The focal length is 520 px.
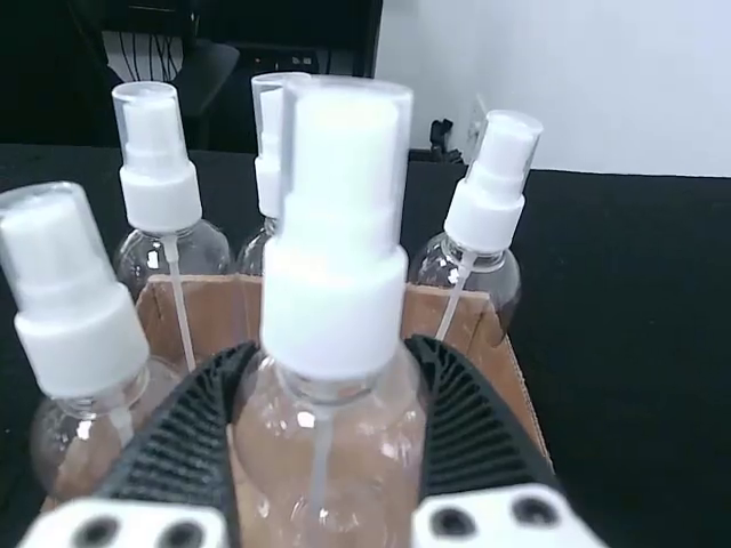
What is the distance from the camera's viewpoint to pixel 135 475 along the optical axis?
0.280 ft

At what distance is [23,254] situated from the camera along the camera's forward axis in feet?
0.32

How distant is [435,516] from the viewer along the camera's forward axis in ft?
0.25

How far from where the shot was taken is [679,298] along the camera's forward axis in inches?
12.38

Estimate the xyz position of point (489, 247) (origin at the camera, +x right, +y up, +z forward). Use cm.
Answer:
(4.5, 0.7, 17.9)

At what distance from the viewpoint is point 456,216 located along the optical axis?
0.18 meters

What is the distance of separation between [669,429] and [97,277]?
0.26 meters

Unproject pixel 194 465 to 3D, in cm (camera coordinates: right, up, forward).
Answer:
(-2.8, -3.4, 8.8)

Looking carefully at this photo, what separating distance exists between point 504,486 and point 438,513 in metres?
0.01

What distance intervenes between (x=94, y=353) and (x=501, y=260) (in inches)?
5.34

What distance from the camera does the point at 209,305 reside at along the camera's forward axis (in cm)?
19.5

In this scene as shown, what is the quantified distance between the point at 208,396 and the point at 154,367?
0.04 m

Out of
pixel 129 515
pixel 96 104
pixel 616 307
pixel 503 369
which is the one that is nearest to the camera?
pixel 129 515

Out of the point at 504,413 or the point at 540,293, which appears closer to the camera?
the point at 504,413

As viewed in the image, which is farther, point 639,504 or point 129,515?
point 639,504

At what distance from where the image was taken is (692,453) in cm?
23.8

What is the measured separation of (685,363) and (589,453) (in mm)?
87

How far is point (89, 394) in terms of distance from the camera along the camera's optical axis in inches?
4.50

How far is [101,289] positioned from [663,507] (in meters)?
0.23

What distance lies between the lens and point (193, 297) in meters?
0.19

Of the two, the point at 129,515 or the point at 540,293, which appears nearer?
the point at 129,515

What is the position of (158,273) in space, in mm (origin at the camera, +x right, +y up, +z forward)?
(-67, -2, 175)

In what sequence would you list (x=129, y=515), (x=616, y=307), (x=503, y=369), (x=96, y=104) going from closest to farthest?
(x=129, y=515) → (x=503, y=369) → (x=616, y=307) → (x=96, y=104)
